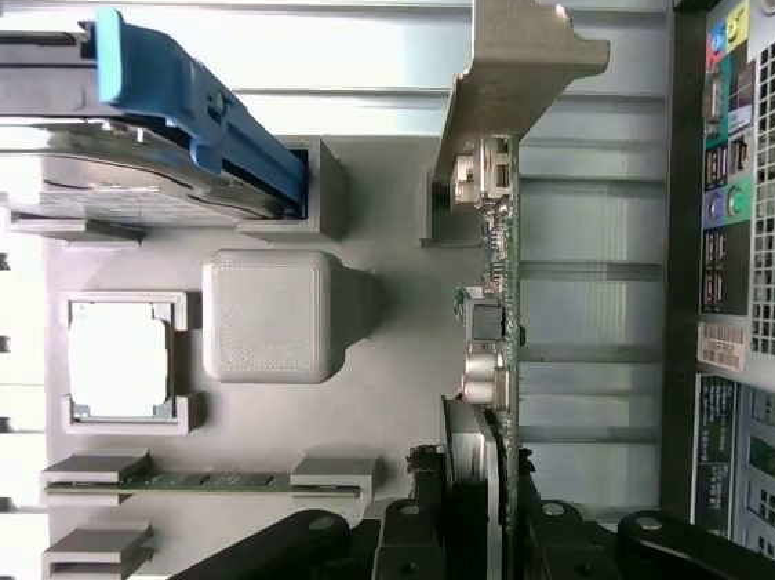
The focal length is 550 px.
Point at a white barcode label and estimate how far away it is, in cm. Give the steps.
Position in the image: (721, 342)
Endpoints: (718, 366), (723, 326)
Size in the image = sqrt((723 - 718)^2 + (366 - 326)^2) = 40 px
True size ≈ 1.7 cm
Distance from the camera = focal length * true size / size in the image = 550 * 1.7 / 40 = 23.4 cm
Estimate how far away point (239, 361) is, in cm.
11.5
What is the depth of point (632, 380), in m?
0.262
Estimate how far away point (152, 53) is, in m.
0.100
